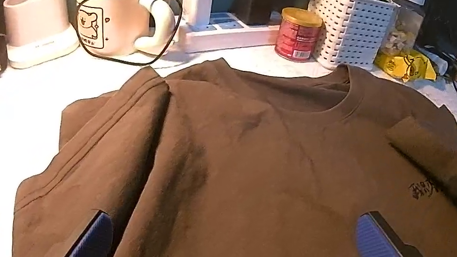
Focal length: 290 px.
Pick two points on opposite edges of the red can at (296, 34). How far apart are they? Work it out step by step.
Actual span ≈ 5.2 cm
Edge pixels: (278, 30), (317, 39)
Span in pixels = √((317 − 278)² + (39 − 30)²) = 40 px
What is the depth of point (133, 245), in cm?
14.5
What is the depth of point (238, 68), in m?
0.34
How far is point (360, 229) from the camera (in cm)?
9.9
